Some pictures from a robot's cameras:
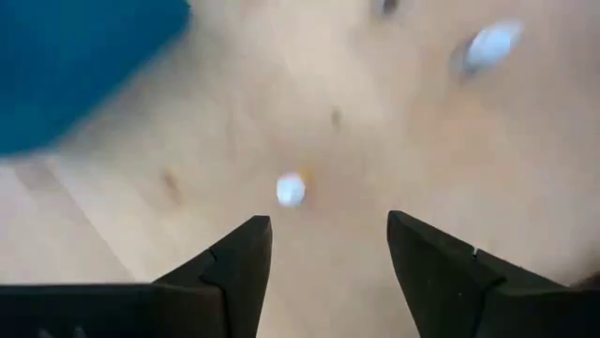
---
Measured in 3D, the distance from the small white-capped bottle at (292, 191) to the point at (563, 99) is 18.8 cm.
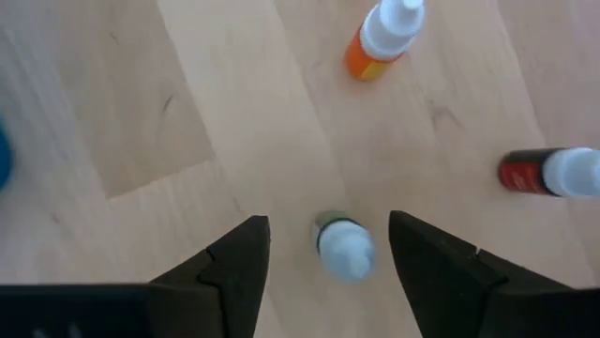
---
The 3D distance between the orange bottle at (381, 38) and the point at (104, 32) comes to 12.2 cm.
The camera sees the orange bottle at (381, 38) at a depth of 9.9 cm.
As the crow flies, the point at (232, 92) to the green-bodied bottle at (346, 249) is 8.6 cm.
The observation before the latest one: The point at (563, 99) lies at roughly 19.2 cm from the camera.
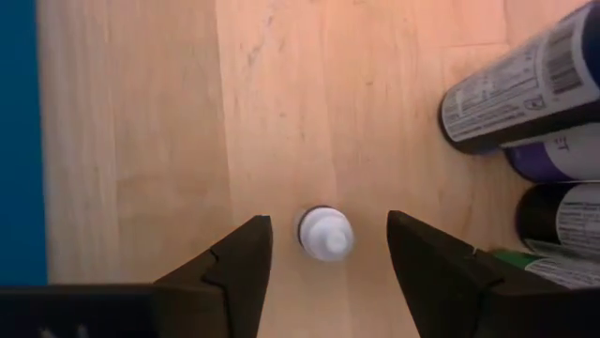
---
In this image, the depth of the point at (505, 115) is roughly 10.2 cm.
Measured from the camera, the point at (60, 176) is 13.3 cm away.
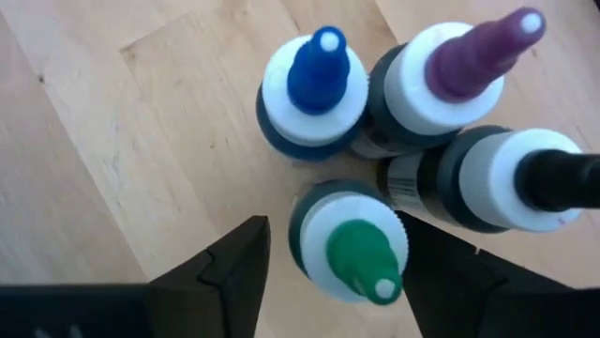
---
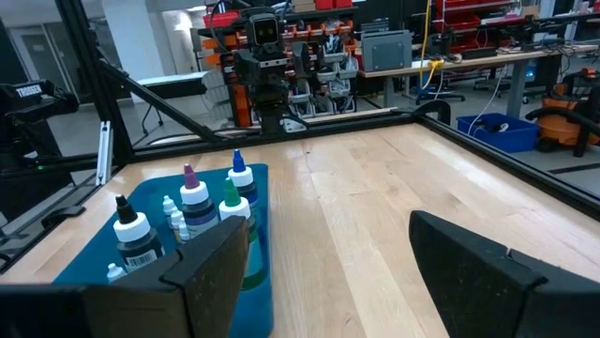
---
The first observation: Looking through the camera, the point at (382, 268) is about 21.7 cm away.
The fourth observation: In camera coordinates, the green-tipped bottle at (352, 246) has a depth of 6.7 cm.
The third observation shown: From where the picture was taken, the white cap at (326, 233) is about 10.0 cm away.
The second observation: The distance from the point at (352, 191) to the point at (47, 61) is 14.9 cm.
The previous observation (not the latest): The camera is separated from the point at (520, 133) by 7.8 cm.
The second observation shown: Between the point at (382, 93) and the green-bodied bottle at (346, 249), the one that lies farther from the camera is the point at (382, 93).
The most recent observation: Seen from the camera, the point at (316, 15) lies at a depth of 202.9 cm.
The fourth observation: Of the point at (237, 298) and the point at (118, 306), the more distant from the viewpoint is the point at (237, 298).
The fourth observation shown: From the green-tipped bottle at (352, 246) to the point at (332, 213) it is 1.1 cm.
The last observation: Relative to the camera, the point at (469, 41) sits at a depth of 352.1 cm.
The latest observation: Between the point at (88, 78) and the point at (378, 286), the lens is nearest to the point at (378, 286).
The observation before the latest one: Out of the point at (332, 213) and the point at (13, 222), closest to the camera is the point at (332, 213).
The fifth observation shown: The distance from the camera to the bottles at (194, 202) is 31.5 cm.
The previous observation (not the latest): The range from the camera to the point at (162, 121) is 17.6 cm.
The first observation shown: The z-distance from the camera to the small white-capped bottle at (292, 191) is 21.1 cm.
